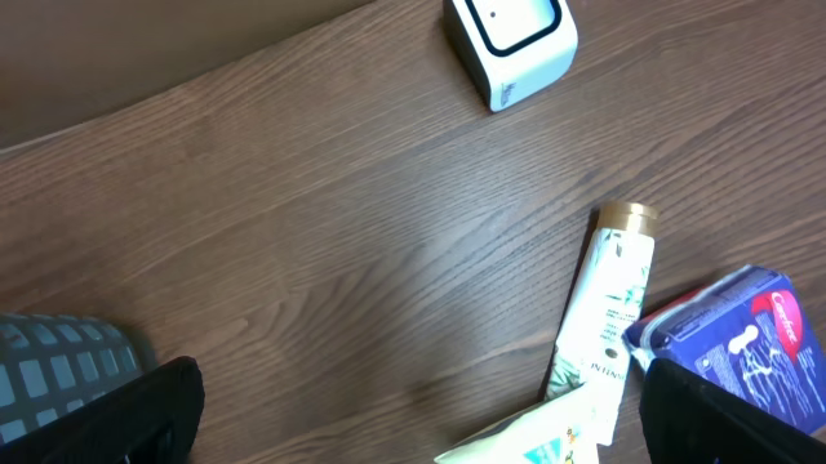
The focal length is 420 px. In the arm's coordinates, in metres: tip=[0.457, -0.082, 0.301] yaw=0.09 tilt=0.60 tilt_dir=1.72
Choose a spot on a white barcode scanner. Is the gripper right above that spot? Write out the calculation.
White barcode scanner: pixel (513, 43)
Where the gripper would land: (425, 314)
Error right in the image ≈ 0.074 m
Error up in the image ≈ 0.231 m
Image right, in the arm's axes = (cos(yaw), sin(yaw)) = (cos(0.09), sin(0.09)) = (0.996, 0.090)
Image up, in the arm's axes = (-sin(yaw), cos(yaw)) = (-0.090, 0.996)
Move = error right × image right + error up × image up = 0.074 × (0.996, 0.090) + 0.231 × (-0.090, 0.996) = (0.053, 0.237) m
New position = tip + move = (0.457, -0.082) + (0.053, 0.237) = (0.510, 0.155) m
Length of the move = √(0.053² + 0.237²) = 0.243 m
Lined up (within 0.02 m)? 0.243 ≥ 0.02, so no
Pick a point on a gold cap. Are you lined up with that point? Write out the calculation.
Gold cap: pixel (629, 218)
Where the gripper would land: (425, 314)
Error right in the image ≈ 0.174 m
Error up in the image ≈ 0.084 m
Image right, in the arm's axes = (cos(yaw), sin(yaw)) = (cos(0.09), sin(0.09)) = (0.996, 0.090)
Image up, in the arm's axes = (-sin(yaw), cos(yaw)) = (-0.090, 0.996)
Move = error right × image right + error up × image up = 0.174 × (0.996, 0.090) + 0.084 × (-0.090, 0.996) = (0.166, 0.099) m
New position = tip + move = (0.457, -0.082) + (0.166, 0.099) = (0.623, 0.017) m
Length of the move = √(0.166² + 0.099²) = 0.193 m
Lined up (within 0.02 m)? 0.193 ≥ 0.02, so no
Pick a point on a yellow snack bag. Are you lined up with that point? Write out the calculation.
Yellow snack bag: pixel (549, 440)
Where the gripper would land: (425, 314)
Error right in the image ≈ 0.096 m
Error up in the image ≈ -0.092 m
Image right, in the arm's axes = (cos(yaw), sin(yaw)) = (cos(0.09), sin(0.09)) = (0.996, 0.090)
Image up, in the arm's axes = (-sin(yaw), cos(yaw)) = (-0.090, 0.996)
Move = error right × image right + error up × image up = 0.096 × (0.996, 0.090) + (-0.092) × (-0.090, 0.996) = (0.104, -0.083) m
New position = tip + move = (0.457, -0.082) + (0.104, -0.083) = (0.561, -0.165) m
Length of the move = √(0.104² + (-0.083)²) = 0.133 m
Lined up (within 0.02 m)? 0.133 ≥ 0.02, so no
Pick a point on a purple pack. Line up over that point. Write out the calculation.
Purple pack: pixel (736, 334)
Where the gripper would land: (425, 314)
Error right in the image ≈ 0.232 m
Error up in the image ≈ -0.010 m
Image right, in the arm's axes = (cos(yaw), sin(yaw)) = (cos(0.09), sin(0.09)) = (0.996, 0.090)
Image up, in the arm's axes = (-sin(yaw), cos(yaw)) = (-0.090, 0.996)
Move = error right × image right + error up × image up = 0.232 × (0.996, 0.090) + (-0.010) × (-0.090, 0.996) = (0.232, 0.011) m
New position = tip + move = (0.457, -0.082) + (0.232, 0.011) = (0.689, -0.071) m
Length of the move = √(0.232² + 0.011²) = 0.232 m
Lined up to begin with (within 0.02 m)? 0.232 ≥ 0.02, so no
